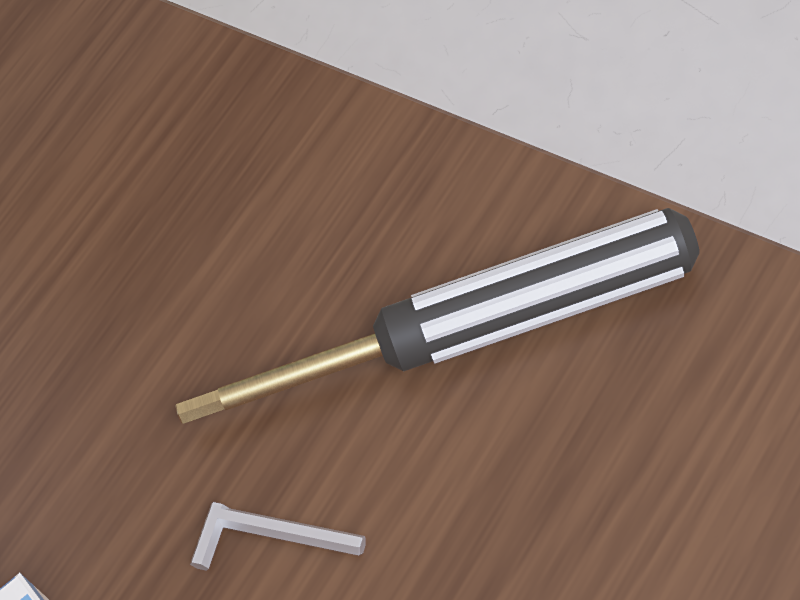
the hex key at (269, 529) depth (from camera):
0.365 m
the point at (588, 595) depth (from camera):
0.348 m
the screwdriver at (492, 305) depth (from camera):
0.368 m
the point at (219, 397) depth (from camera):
0.376 m
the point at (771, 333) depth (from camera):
0.369 m
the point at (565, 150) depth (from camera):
1.132 m
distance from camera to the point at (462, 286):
0.371 m
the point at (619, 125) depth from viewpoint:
1.133 m
